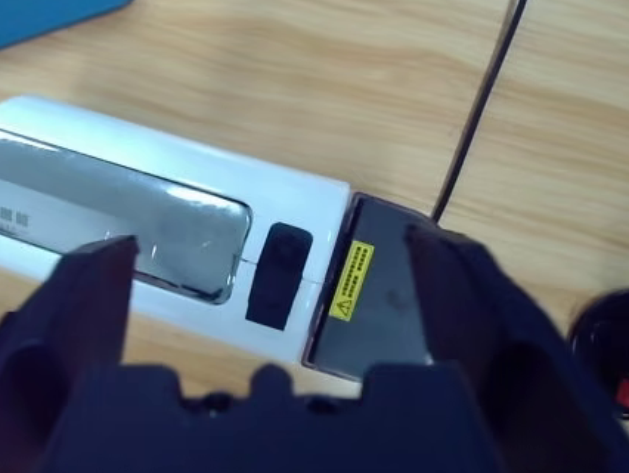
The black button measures 2.1 centimeters across.
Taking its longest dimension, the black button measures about 4.8 centimeters.
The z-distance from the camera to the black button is 19.8 centimeters.
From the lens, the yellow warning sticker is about 24.9 centimeters away.
